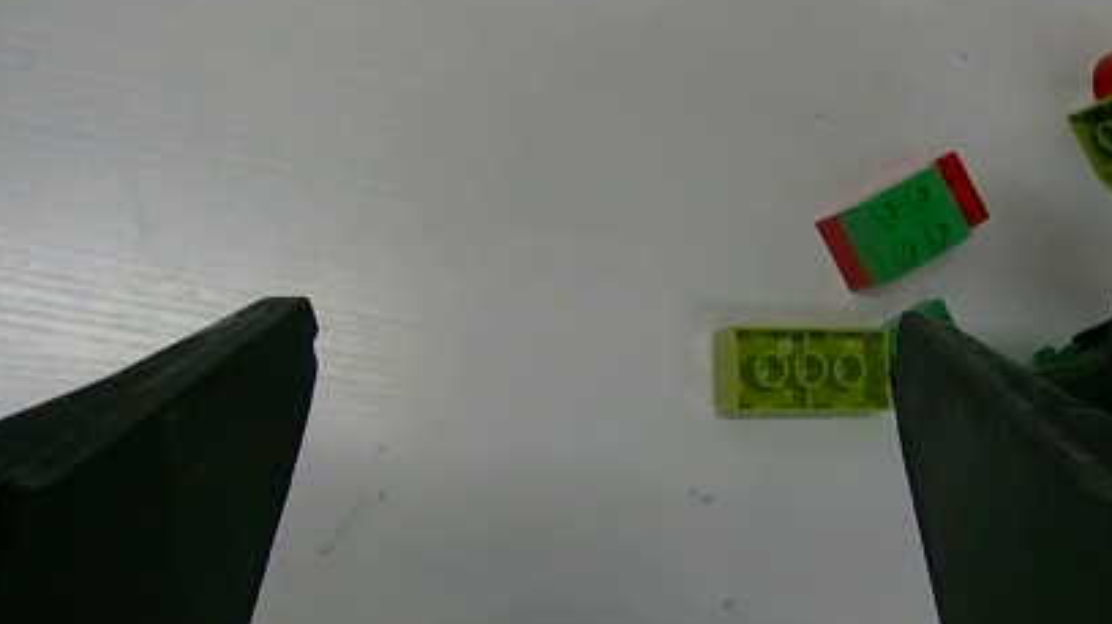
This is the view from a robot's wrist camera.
Query: Which image direction, left or right, takes a centred tool toward the green lego @ 769,371?
Result: right
Query: A vertical line starts at the photo's centre and slides sideways. To cross the green lego @ 769,371 before reaching a side edge, which way should it slide, left or right?
Result: right
Query: If this photo were rotated 180 degrees, which would then sit nearer the bottom edge, the green brick @ 898,230 or the green lego @ 769,371?
Result: the green brick
Query: If this photo were printed as a transparency, would the green brick @ 898,230 appear on the right or left when viewed face-up?
Result: right
